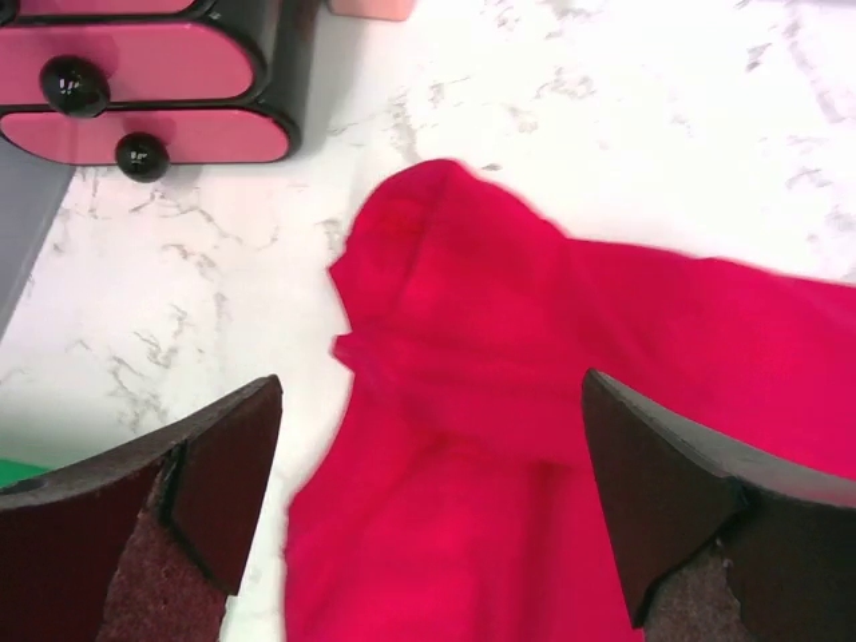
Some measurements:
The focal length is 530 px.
* **approach-axis distance from the jaw tips to the red cloth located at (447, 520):** 0.018 meters
* **TCP lateral offset to the red cloth:** 0.008 meters to the right
